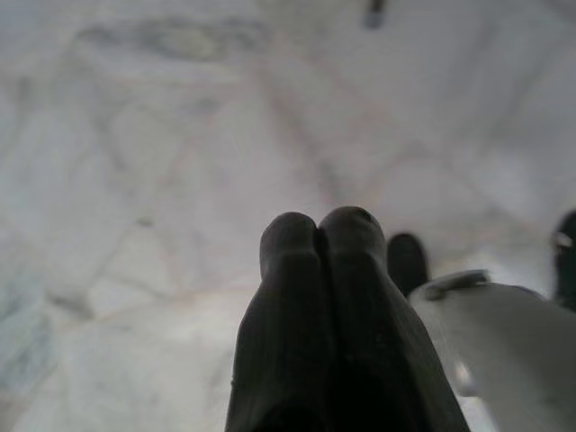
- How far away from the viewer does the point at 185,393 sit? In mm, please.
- 691 mm
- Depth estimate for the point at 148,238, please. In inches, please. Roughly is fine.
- 27 in
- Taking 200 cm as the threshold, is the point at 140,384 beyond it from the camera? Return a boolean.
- false
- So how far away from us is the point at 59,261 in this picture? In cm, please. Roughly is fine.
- 75 cm
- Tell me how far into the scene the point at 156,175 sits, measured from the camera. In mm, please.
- 698 mm
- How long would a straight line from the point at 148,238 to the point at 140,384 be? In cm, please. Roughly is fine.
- 28 cm
